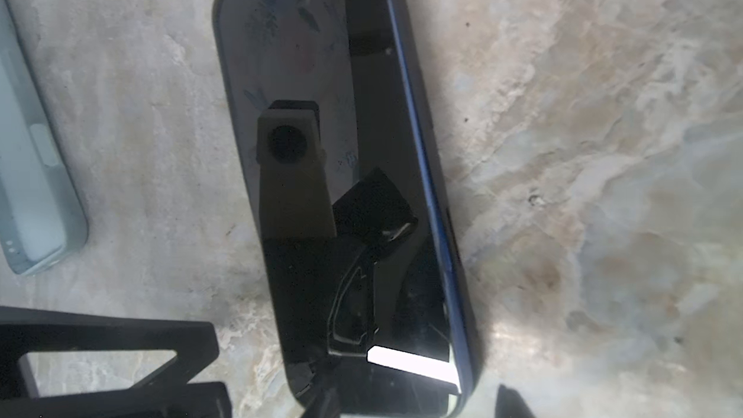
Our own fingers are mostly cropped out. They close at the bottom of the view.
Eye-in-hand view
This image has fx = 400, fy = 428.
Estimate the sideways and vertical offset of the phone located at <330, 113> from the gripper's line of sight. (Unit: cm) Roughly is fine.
left 3, up 5
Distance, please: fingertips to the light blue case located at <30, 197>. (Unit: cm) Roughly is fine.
26
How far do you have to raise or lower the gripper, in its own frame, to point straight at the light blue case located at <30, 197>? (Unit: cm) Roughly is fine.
down 2
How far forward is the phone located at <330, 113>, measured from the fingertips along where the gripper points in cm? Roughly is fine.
7
